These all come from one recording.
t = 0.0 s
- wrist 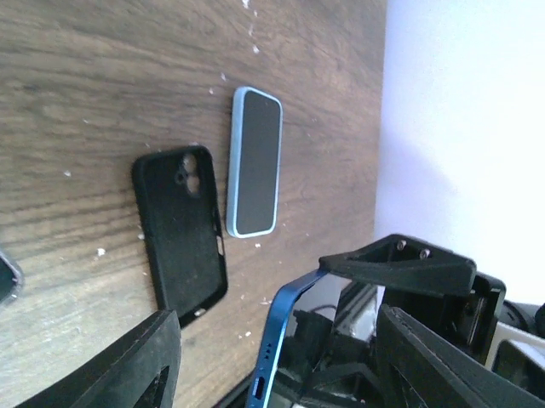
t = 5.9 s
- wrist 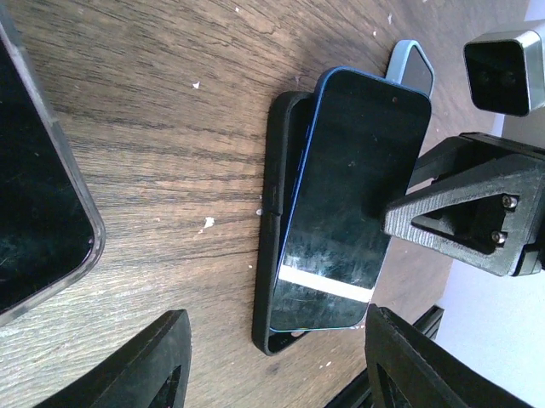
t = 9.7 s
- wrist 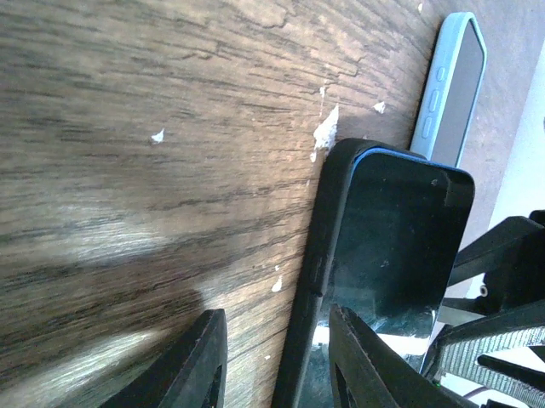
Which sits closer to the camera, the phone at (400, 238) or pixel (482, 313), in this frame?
Looks like the phone at (400, 238).

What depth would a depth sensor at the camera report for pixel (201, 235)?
About 87 mm.

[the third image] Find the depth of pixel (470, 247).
Pixel (470, 247) sits about 170 mm away.

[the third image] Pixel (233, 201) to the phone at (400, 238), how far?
81 mm

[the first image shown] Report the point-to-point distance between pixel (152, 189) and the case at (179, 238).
The distance is about 49 mm.

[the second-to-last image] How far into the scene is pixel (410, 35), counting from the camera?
I'd say 257 mm.

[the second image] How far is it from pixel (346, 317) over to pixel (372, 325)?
Around 130 mm, point to point.

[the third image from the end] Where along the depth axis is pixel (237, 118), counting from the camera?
I'd say 322 mm.

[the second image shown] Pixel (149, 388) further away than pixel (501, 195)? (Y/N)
N

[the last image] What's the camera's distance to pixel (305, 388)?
Roughly 136 mm.

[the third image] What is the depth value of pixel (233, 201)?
The depth is 93 mm.

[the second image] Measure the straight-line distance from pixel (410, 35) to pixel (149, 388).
Around 287 mm.

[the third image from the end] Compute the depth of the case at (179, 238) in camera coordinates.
About 280 mm from the camera.

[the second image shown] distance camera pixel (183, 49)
It's 117 mm away.

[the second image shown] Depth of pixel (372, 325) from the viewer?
It's about 89 mm away.

